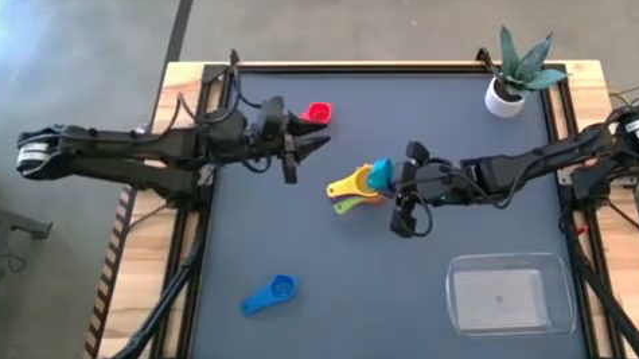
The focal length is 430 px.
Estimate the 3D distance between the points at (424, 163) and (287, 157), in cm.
27.5
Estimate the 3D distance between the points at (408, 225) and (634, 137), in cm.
40.4
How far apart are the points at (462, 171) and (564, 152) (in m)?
0.170
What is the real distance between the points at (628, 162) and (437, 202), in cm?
31.9
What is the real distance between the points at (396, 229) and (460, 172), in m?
0.166
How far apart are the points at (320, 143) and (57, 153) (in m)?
0.435
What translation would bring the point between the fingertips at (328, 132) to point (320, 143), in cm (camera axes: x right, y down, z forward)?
-1.4, 2.1, -1.8
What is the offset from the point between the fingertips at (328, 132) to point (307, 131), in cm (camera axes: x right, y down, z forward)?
-4.3, -0.3, 0.7
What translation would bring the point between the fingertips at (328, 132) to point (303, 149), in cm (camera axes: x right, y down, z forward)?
-4.6, 3.3, -2.5
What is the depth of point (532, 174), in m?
0.716
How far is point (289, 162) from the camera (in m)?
0.747
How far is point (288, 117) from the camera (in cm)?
83.9
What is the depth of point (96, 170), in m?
0.793
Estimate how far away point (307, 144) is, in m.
0.801
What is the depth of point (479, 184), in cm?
73.2
